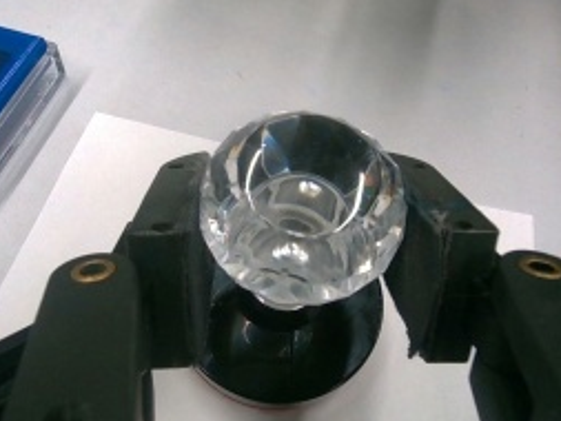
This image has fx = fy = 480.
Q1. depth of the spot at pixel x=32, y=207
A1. around 14.2 cm

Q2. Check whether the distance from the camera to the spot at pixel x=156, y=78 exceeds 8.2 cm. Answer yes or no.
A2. yes

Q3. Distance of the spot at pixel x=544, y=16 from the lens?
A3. around 21.3 cm

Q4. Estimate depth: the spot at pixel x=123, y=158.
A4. around 15.4 cm

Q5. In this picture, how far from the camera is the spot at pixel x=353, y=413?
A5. around 12.4 cm

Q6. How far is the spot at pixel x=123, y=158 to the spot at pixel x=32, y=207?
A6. around 3.1 cm

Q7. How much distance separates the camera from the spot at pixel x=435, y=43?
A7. around 19.7 cm

